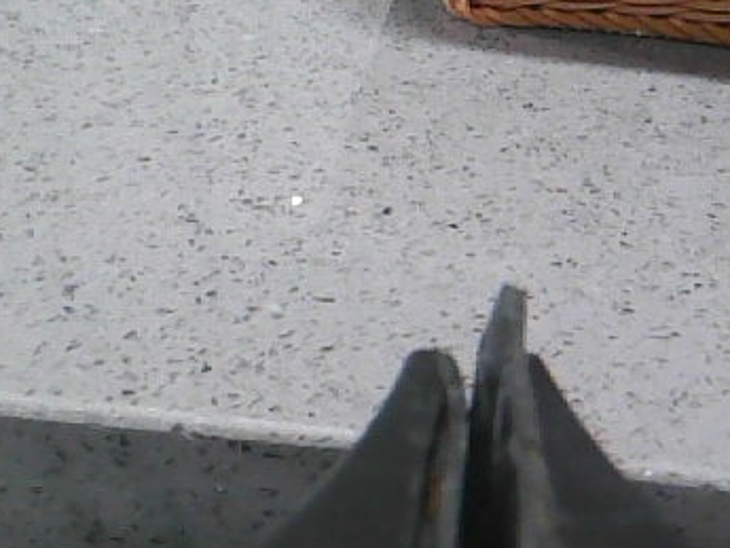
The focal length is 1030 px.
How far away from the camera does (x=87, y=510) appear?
19.8 cm

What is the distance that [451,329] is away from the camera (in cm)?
20.7

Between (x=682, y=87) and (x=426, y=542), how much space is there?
0.806ft

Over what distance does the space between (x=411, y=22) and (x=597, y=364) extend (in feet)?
0.52

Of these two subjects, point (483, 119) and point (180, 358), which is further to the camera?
point (483, 119)

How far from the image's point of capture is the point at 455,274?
0.725ft

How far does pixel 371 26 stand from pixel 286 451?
170 mm

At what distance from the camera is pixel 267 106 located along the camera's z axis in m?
0.28

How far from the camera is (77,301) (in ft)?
0.69

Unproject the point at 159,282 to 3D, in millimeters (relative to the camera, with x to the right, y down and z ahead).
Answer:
(-41, 1, 217)

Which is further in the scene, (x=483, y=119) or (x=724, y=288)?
(x=483, y=119)

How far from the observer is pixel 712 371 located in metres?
0.20

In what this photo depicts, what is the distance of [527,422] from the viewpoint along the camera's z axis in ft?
0.30

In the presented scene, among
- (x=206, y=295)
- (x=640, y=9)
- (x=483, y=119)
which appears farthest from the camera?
(x=640, y=9)

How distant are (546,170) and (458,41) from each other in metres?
0.07

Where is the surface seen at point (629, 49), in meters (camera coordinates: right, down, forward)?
(0.082, -0.070, 0.313)

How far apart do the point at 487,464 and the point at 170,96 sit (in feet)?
0.65

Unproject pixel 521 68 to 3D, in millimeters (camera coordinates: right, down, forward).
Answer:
(46, -60, 299)

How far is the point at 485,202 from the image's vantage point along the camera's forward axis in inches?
9.56

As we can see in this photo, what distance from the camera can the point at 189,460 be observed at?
0.621 ft

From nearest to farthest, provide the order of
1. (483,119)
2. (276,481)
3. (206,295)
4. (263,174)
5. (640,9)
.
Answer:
(276,481) → (206,295) → (263,174) → (483,119) → (640,9)

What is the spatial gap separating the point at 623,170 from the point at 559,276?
1.96 inches
